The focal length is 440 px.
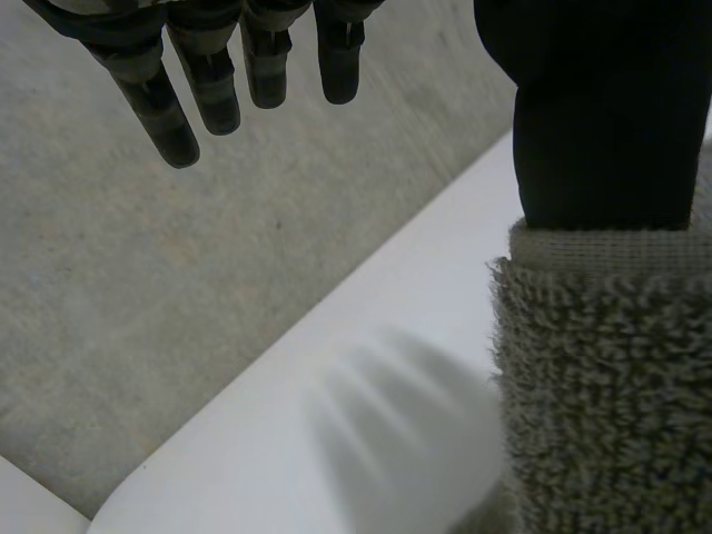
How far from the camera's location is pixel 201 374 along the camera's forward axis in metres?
0.491

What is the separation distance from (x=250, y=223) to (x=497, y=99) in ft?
1.190

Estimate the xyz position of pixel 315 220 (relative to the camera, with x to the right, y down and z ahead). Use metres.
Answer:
(-0.049, -0.059, 0.515)

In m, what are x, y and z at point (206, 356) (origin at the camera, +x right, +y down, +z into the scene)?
(-0.170, 0.097, 0.491)

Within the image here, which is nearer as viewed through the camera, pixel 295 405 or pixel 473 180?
pixel 295 405

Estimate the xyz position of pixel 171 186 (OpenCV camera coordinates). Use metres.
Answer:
(-0.196, -0.089, 0.461)

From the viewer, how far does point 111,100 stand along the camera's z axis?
0.434 meters

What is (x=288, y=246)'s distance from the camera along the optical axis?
0.508 meters

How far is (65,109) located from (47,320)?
211 millimetres

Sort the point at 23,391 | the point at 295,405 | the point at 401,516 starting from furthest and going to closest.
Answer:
the point at 23,391, the point at 295,405, the point at 401,516

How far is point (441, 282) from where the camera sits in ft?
1.166

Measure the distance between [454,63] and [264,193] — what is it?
294mm

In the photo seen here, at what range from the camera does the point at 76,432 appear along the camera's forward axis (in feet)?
1.494

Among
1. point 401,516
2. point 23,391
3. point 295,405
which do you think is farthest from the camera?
point 23,391

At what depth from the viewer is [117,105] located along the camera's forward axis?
436 mm

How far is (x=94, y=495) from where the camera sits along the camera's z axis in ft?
1.524

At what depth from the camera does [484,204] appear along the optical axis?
0.431 meters

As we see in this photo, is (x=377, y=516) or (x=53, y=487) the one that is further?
(x=53, y=487)

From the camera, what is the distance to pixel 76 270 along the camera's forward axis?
44.0cm

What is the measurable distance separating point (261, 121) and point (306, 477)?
0.374m

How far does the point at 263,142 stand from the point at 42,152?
0.213 metres

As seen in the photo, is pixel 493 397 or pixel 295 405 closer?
pixel 493 397

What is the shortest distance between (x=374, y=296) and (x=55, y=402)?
347mm
